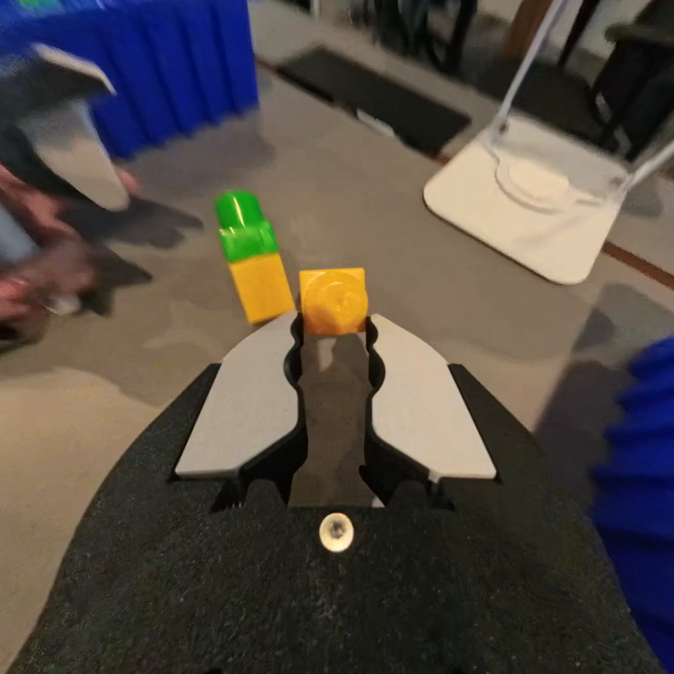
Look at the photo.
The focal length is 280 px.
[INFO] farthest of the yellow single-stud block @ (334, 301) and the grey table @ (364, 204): The grey table
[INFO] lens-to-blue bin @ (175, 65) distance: 248 millimeters
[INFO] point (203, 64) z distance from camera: 262 millimeters
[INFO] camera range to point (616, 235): 284 millimeters
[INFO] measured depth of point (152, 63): 237 millimeters
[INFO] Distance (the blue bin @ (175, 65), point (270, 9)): 345 millimeters
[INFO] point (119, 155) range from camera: 269 millimeters
